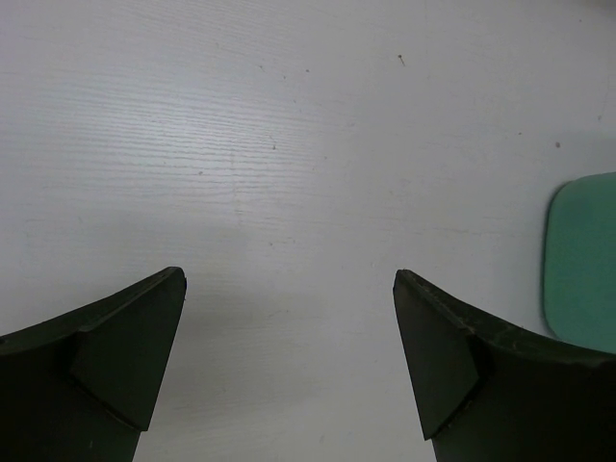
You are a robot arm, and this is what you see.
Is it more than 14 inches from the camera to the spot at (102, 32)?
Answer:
nope
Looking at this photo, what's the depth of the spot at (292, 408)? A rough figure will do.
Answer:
approximately 12 inches
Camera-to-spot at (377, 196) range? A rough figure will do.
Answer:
approximately 13 inches
